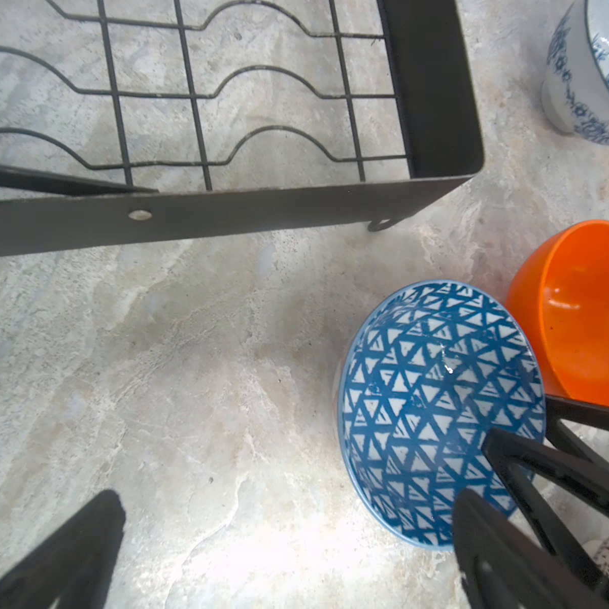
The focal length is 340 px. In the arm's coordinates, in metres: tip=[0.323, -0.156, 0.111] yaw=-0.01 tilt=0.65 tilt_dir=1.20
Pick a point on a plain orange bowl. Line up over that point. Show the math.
Plain orange bowl: pixel (591, 303)
Going straight down, the gripper lands at: (237, 436)
Error right in the image ≈ 0.249 m
Error up in the image ≈ 0.076 m
Image right, in the arm's axes = (cos(yaw), sin(yaw)) = (cos(-0.01), sin(-0.01)) = (1.000, -0.010)
Image up, in the arm's axes = (-sin(yaw), cos(yaw)) = (0.010, 1.000)
Move = error right * image right + error up * image up = 0.249 * (1.000, -0.010) + 0.076 * (0.010, 1.000) = (0.250, 0.074) m
Goal = tip + move = (0.323, -0.156) + (0.250, 0.074) = (0.573, -0.082) m
Distance to move = sqrt(0.250^2 + 0.074^2) = 0.261 m
Lined up to begin with (within 0.02 m)? 0.261 >= 0.02, so no
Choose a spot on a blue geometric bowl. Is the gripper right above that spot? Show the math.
Blue geometric bowl: pixel (439, 379)
Going straight down, the gripper lands at: (237, 436)
Error right in the image ≈ 0.123 m
Error up in the image ≈ 0.027 m
Image right, in the arm's axes = (cos(yaw), sin(yaw)) = (cos(-0.01), sin(-0.01)) = (1.000, -0.010)
Image up, in the arm's axes = (-sin(yaw), cos(yaw)) = (0.010, 1.000)
Move = error right * image right + error up * image up = 0.123 * (1.000, -0.010) + 0.027 * (0.010, 1.000) = (0.123, 0.026) m
Goal = tip + move = (0.323, -0.156) + (0.123, 0.026) = (0.446, -0.130) m
Distance to move = sqrt(0.123^2 + 0.026^2) = 0.126 m
Lined up (within 0.02 m)? 0.126 >= 0.02, so no
